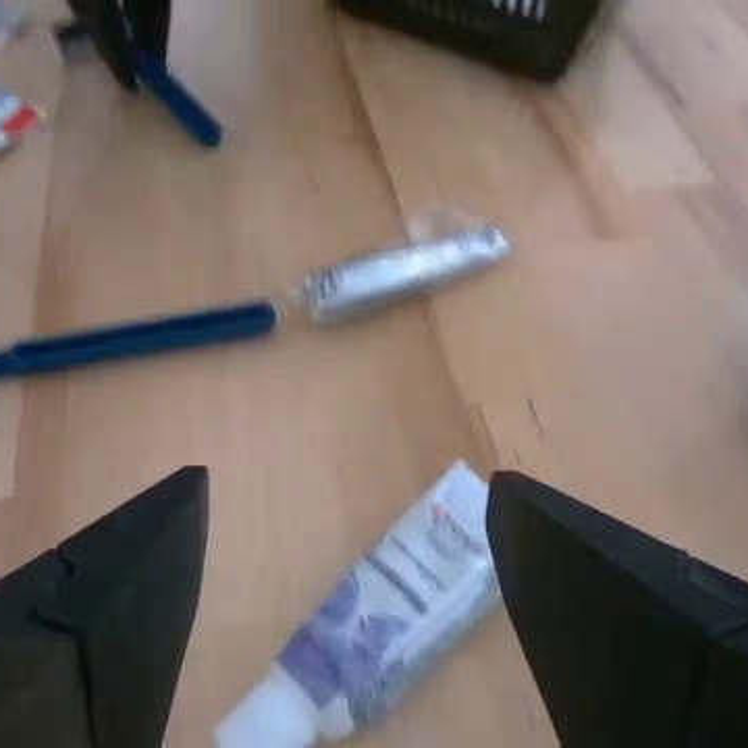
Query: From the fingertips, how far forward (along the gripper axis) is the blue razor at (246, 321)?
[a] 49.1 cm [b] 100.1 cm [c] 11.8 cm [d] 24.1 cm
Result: c
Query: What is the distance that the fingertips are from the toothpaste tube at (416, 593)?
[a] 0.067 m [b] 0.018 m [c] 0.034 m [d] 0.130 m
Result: a
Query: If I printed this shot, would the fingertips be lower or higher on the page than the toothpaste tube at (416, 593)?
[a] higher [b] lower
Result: a
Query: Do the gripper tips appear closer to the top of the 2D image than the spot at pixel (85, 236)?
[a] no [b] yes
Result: a
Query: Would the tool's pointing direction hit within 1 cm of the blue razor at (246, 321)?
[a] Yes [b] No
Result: b
